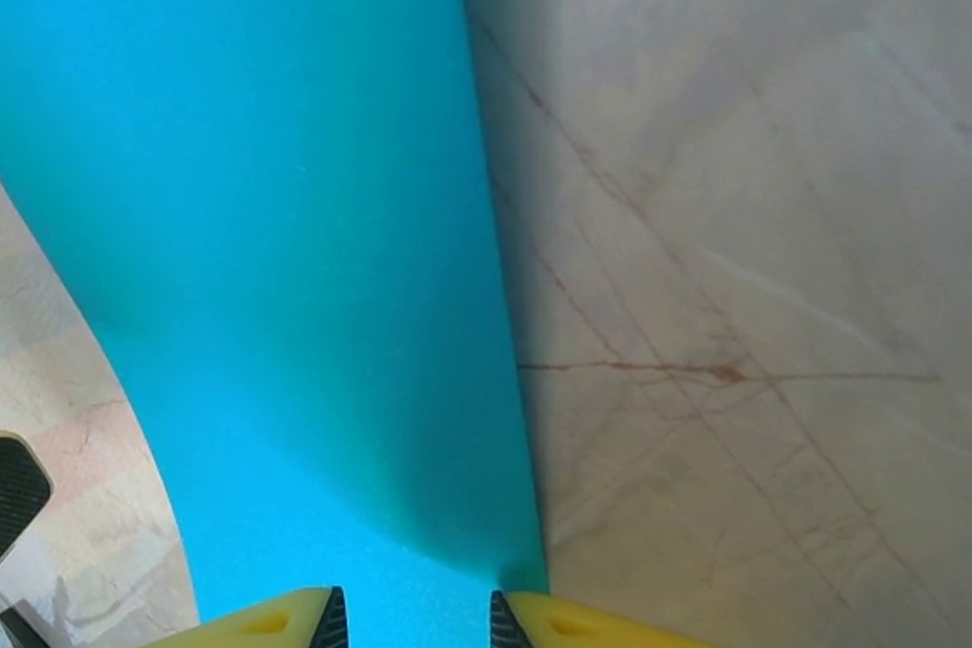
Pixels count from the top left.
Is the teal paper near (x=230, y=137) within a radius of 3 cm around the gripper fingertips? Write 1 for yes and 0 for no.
0

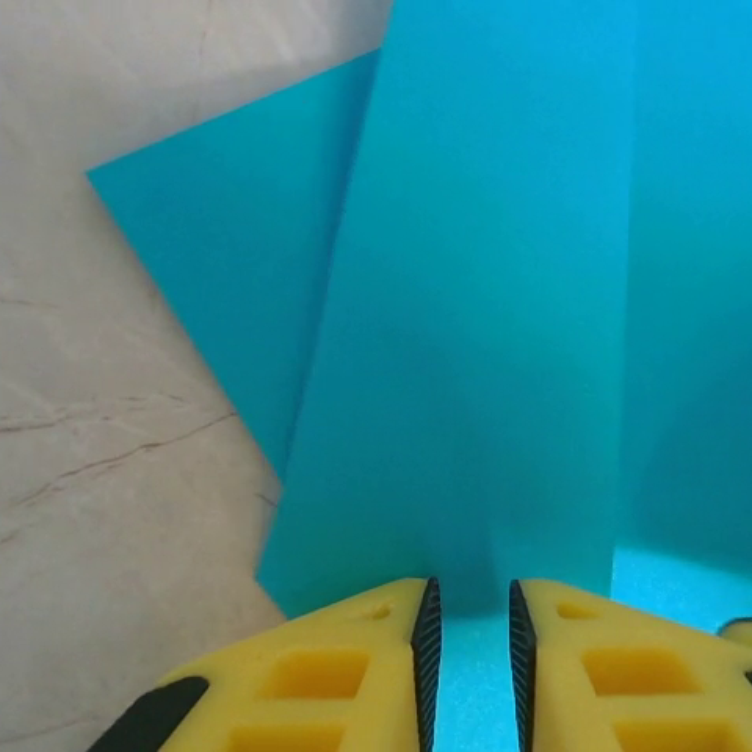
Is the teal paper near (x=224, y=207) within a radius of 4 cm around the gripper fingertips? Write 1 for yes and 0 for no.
0

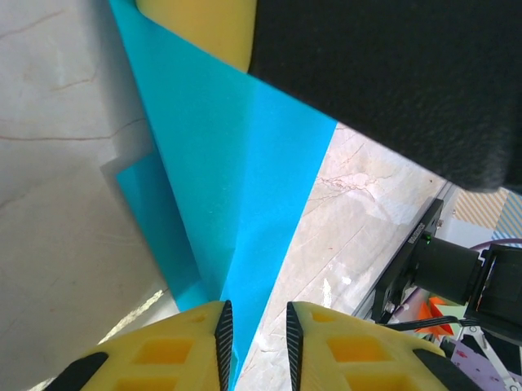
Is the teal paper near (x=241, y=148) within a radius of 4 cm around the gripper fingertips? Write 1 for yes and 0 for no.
0

